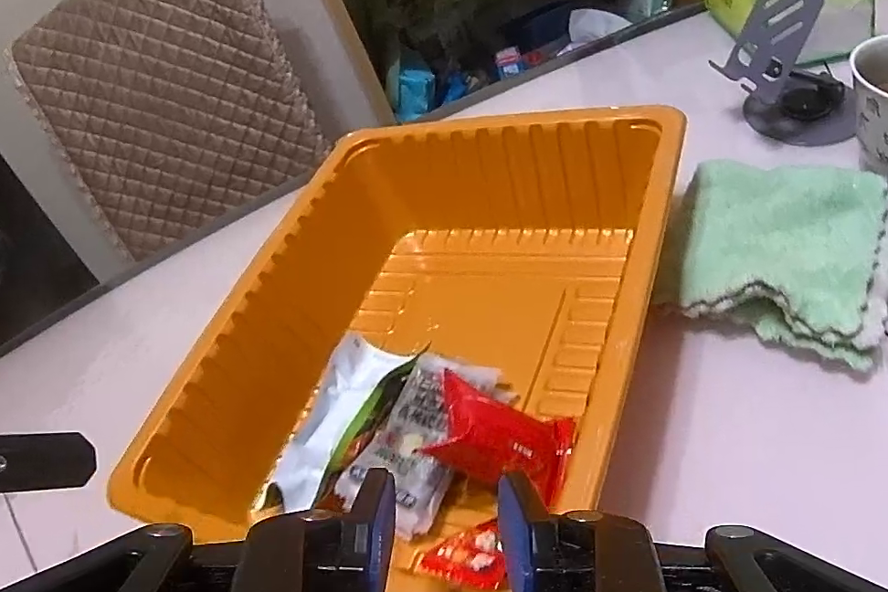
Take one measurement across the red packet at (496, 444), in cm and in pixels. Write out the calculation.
Physical span ≈ 3.5 cm
Edge pixels: (481, 485), (512, 404)
Span in the image = sqrt((512 - 481)^2 + (485 - 404)^2) = 87 px
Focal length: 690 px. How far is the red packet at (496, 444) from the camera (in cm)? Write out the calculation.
Distance from the camera = focal length * physical span / span in the image = 690 * 3.5 / 87 = 27.8 cm
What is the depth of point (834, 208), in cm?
30.0
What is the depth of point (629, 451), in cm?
28.3
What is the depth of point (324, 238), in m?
0.391
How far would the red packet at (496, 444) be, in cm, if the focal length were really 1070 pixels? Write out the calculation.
Distance from the camera = focal length * physical span / span in the image = 1070 * 3.5 / 87 = 43.0 cm
